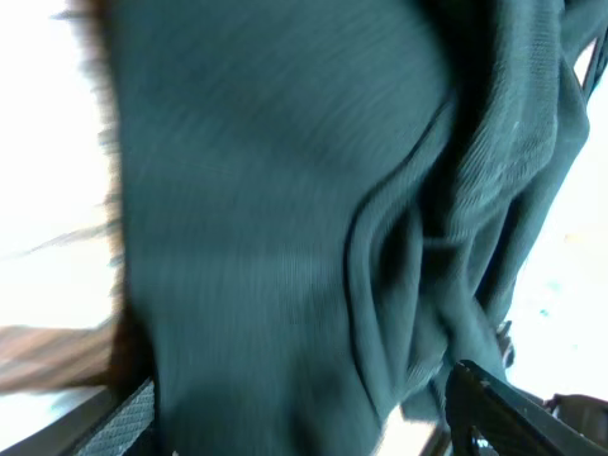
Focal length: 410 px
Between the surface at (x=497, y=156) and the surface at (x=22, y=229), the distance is 5 inches.
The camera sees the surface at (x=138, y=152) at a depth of 3 inches.
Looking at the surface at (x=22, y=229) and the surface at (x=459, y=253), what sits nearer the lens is the surface at (x=22, y=229).
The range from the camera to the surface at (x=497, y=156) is 5 inches.
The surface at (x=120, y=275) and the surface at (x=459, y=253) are 4 inches apart.
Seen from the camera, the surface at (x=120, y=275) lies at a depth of 3 inches.
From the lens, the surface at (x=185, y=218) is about 3 inches away.
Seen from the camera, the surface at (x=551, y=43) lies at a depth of 5 inches.
